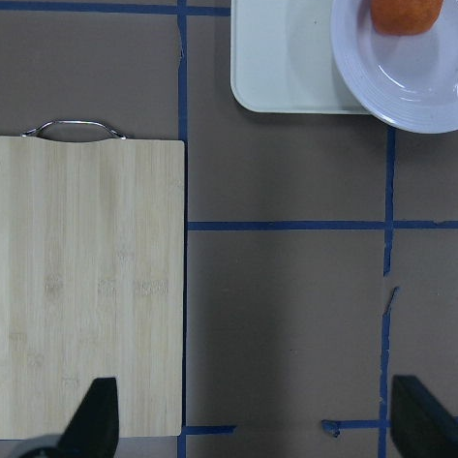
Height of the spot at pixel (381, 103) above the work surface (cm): 1.9
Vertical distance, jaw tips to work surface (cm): 35.3
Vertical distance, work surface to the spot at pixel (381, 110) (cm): 3.1
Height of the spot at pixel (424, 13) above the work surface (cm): 6.5
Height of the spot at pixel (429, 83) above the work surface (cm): 0.0
